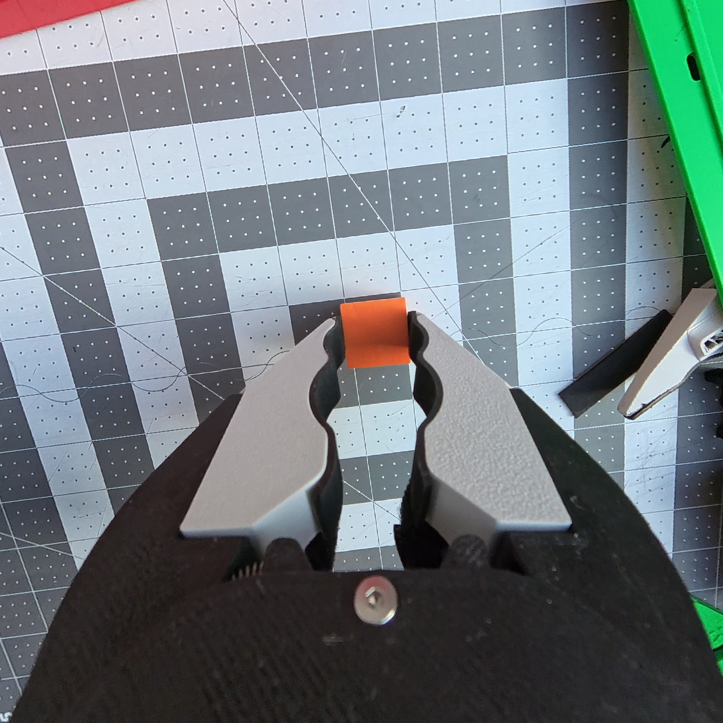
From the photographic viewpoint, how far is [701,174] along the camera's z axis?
0.13 m

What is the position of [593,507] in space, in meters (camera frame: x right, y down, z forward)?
(0.043, 0.027, 0.065)

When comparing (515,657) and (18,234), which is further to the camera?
(18,234)

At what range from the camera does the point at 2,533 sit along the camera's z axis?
0.19 m

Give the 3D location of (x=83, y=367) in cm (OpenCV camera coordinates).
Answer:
(-12.5, 0.2, 17.1)

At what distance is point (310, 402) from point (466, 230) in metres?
0.11

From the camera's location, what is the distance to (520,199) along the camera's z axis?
0.15 meters

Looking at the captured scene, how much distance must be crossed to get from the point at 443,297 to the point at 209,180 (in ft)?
0.36

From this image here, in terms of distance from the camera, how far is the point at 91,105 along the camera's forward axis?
0.15 metres

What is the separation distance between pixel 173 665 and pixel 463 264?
152mm

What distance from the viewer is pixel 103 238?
15.8cm

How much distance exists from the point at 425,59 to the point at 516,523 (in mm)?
167

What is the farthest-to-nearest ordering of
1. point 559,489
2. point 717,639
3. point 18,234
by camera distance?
point 717,639
point 18,234
point 559,489

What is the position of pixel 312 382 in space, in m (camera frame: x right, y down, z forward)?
(-0.013, 0.005, 0.098)

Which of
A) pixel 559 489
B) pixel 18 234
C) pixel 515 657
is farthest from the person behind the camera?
pixel 18 234

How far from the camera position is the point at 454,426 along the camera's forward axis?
0.08 metres

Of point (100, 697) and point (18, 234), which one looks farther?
point (18, 234)

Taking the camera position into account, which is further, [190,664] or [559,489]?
[559,489]

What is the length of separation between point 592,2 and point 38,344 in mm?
272

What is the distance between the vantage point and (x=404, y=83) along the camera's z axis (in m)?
0.14

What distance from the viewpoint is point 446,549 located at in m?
0.18

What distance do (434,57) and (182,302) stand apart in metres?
0.15

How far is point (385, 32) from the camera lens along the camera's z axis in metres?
0.14
